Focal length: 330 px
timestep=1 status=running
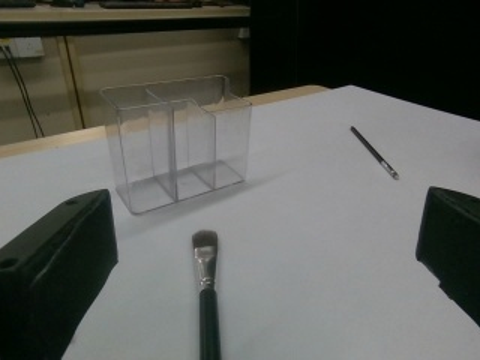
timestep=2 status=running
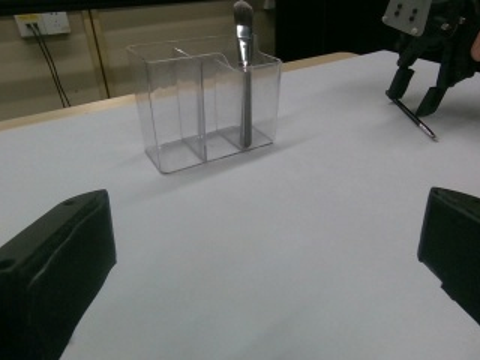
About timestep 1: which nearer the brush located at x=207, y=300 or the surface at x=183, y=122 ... The brush located at x=207, y=300
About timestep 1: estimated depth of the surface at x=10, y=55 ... 115.7 cm
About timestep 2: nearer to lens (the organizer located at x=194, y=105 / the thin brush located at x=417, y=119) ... The organizer
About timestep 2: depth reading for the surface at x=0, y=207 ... 25.3 cm
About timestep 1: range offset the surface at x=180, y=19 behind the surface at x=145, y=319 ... 96.6 cm
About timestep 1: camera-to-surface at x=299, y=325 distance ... 20.7 cm
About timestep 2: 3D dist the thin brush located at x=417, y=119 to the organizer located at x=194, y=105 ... 27.4 cm
